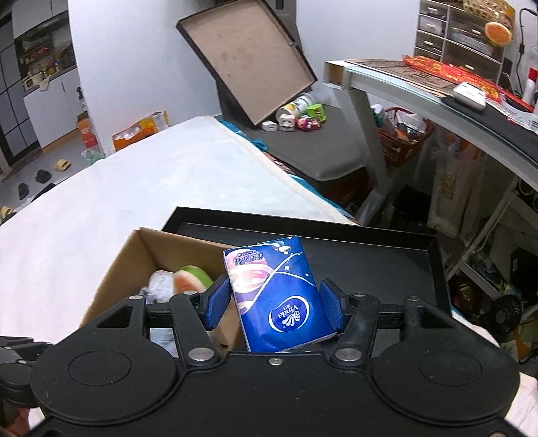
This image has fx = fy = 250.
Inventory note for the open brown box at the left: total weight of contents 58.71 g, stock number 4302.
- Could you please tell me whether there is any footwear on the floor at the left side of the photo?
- Yes, there is footwear on the floor at the left.
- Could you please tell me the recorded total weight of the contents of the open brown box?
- 58.71 g
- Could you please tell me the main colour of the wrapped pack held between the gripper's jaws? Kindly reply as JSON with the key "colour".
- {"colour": "blue"}
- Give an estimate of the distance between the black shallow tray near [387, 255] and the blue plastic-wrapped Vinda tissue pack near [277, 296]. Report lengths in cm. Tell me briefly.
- 27.0 centimeters or so.
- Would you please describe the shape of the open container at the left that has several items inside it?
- It is a box shape with straight sides and an open top.
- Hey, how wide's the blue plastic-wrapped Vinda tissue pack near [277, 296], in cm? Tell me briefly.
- I'd put it at 4.3 centimeters.
